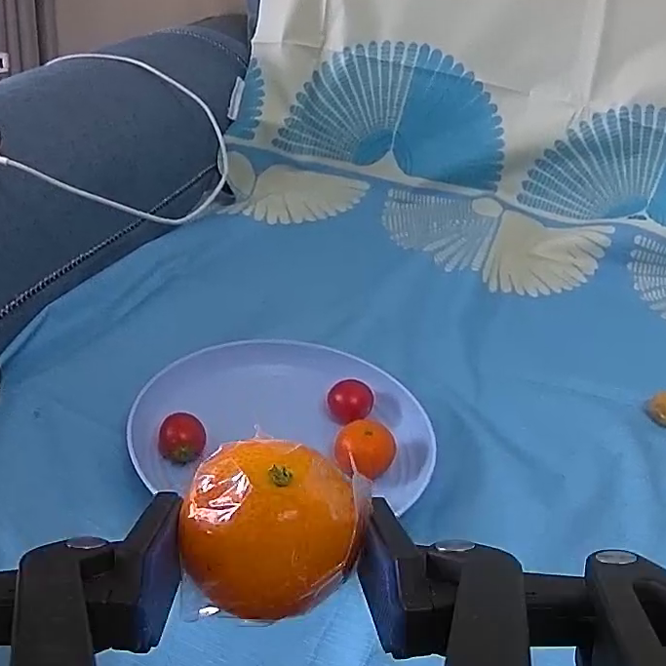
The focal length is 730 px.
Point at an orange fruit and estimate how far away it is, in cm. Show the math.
Pixel: (266, 533)
Edge pixels: (268, 440), (268, 619)
Size in the image = 619 − 440 = 179 px
Real size ≈ 3.0 cm
Depth = focal length × real size / size in the image = 730 × 3.0 / 179 = 12.2 cm
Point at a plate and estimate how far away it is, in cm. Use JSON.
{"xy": [266, 384], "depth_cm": 52.5}
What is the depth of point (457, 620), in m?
0.08
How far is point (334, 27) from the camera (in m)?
0.77
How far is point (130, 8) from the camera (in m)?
1.08
